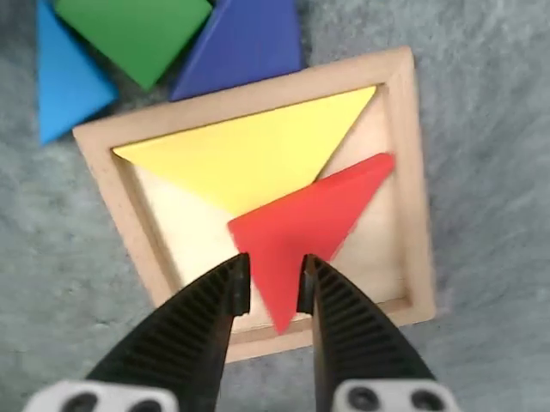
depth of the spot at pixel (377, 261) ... 181 millimetres
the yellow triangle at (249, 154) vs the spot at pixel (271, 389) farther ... the spot at pixel (271, 389)
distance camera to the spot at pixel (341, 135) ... 154 millimetres
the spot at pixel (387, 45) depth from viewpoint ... 152 millimetres
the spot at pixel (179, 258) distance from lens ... 172 millimetres
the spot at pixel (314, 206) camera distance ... 161 millimetres
